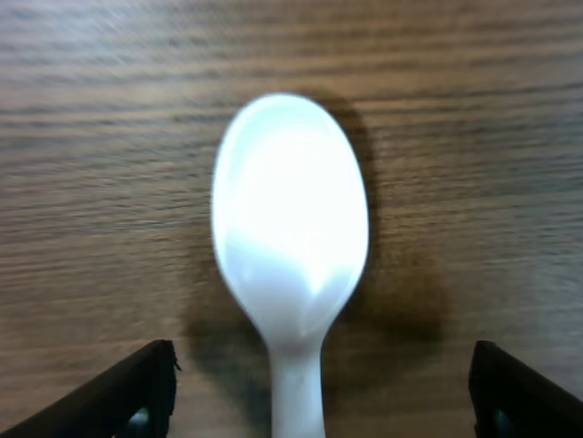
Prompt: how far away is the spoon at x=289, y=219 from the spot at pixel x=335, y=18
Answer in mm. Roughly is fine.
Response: 40 mm

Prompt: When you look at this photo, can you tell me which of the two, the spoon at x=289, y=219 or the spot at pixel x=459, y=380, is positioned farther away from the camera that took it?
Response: the spot at pixel x=459, y=380

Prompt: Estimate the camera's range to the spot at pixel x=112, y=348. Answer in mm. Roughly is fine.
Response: 110 mm

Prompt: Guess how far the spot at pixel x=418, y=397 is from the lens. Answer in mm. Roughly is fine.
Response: 110 mm

